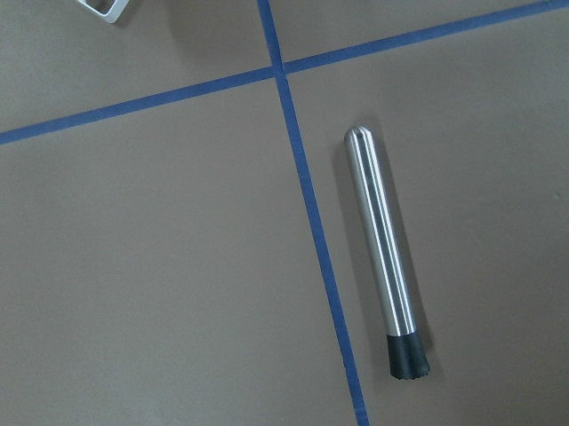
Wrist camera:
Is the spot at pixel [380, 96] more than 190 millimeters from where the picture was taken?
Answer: yes
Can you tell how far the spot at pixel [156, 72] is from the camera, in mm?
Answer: 350 millimeters
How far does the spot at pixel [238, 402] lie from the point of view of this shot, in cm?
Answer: 35.6 centimeters
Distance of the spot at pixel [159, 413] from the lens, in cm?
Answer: 35.7 centimeters
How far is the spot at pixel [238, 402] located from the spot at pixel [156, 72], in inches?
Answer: 11.5 inches
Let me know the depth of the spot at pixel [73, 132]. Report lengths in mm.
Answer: 352 millimeters
